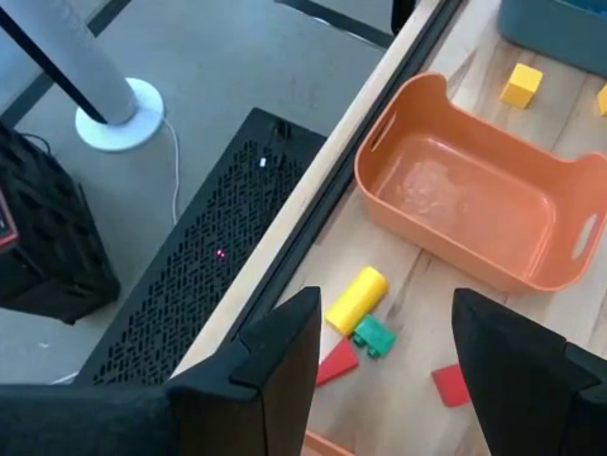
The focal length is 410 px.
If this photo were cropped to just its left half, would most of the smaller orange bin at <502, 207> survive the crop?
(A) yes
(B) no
(B) no

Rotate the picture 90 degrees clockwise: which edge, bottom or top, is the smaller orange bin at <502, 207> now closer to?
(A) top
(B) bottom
(B) bottom

